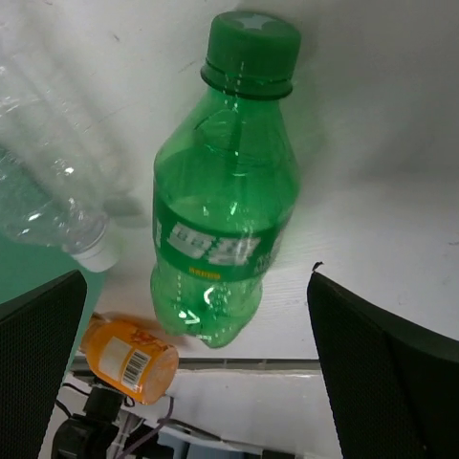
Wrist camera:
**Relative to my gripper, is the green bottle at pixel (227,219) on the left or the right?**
right

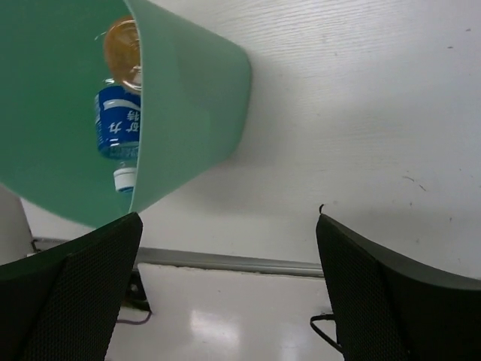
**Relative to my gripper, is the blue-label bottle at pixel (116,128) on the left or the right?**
left

